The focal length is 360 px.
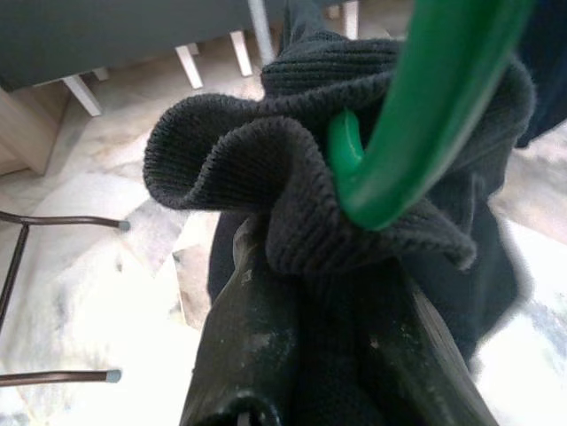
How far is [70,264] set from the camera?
93.2 cm

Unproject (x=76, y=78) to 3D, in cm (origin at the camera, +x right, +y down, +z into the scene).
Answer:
(-69.7, -44.5, 117.2)

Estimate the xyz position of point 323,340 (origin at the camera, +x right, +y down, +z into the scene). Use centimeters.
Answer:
(0.6, 2.2, 6.3)

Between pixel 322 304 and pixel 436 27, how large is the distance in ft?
0.16

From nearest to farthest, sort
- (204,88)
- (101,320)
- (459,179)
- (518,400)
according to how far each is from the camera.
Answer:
(459,179)
(518,400)
(101,320)
(204,88)

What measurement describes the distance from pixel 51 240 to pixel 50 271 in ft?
0.33

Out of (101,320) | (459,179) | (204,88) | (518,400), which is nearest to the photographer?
(459,179)

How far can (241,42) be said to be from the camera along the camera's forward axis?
1171 mm

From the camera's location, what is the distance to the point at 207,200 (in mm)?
67

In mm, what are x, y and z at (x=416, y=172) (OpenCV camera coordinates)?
(22, -7, 61)

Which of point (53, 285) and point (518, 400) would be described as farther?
point (53, 285)

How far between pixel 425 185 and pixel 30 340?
103.7cm

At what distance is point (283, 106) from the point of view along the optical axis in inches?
2.48

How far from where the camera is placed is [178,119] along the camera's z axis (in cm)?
6.6

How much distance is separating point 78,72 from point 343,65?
1236mm

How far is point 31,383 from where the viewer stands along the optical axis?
0.67 m

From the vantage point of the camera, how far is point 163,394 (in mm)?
716

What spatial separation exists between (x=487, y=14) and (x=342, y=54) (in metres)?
0.03

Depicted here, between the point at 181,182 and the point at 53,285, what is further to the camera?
the point at 53,285

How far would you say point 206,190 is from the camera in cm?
6.6

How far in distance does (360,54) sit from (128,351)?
861 mm

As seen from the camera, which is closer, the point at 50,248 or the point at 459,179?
the point at 459,179

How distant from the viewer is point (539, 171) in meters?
0.86
